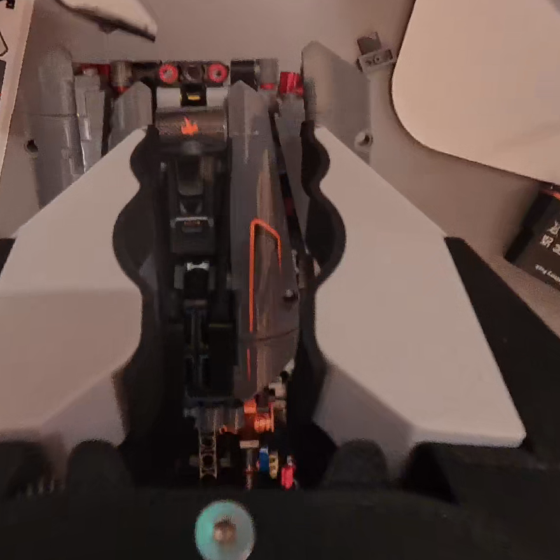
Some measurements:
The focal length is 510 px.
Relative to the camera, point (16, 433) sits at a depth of 64 mm.
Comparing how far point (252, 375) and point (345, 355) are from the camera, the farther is point (252, 375).
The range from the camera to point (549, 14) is 220 mm.
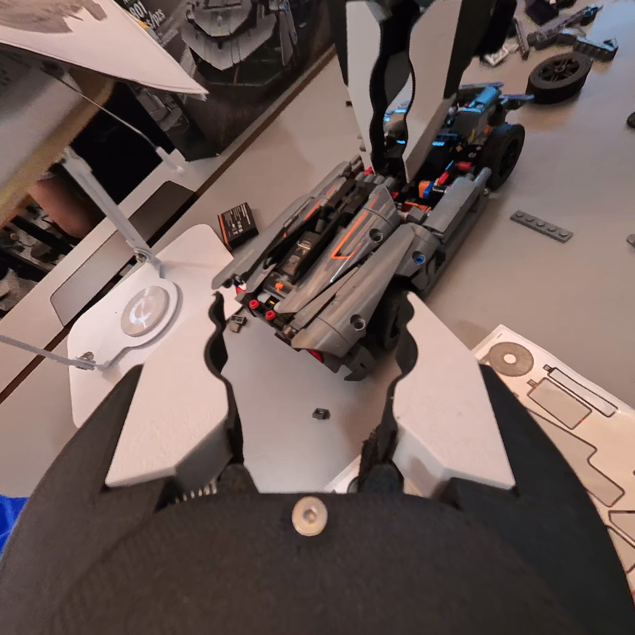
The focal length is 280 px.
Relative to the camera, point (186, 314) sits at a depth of 293 mm.
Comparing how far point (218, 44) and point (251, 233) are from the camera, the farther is point (218, 44).
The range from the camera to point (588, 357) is 167 mm.
